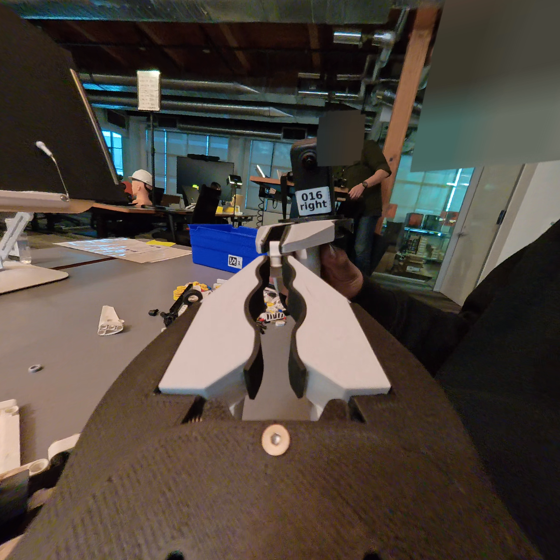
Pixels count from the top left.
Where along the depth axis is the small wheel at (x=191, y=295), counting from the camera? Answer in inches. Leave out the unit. 14.7
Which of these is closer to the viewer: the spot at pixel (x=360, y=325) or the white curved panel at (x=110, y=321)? spot at pixel (x=360, y=325)
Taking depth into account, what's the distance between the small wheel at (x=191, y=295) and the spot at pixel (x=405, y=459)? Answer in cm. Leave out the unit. 36.6
